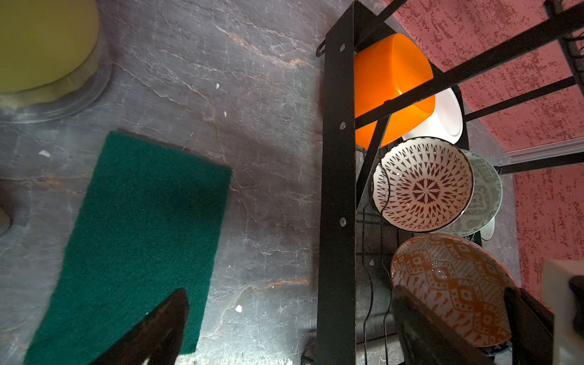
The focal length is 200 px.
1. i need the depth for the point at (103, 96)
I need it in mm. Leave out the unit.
168
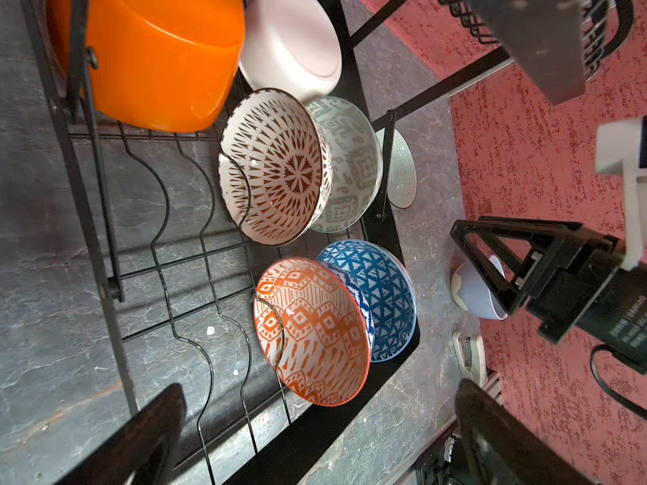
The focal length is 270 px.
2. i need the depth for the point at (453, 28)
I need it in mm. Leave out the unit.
601
